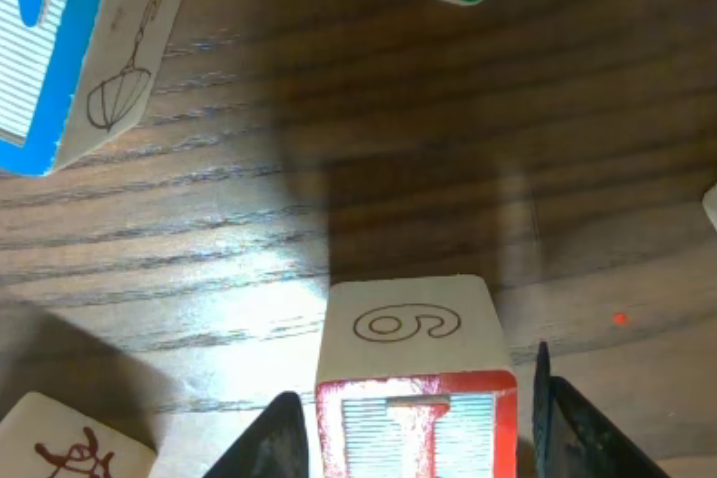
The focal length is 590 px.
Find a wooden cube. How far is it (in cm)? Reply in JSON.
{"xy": [416, 378], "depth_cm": 8.7}
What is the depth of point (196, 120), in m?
0.101
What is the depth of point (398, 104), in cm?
10.2
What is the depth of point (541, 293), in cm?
11.7
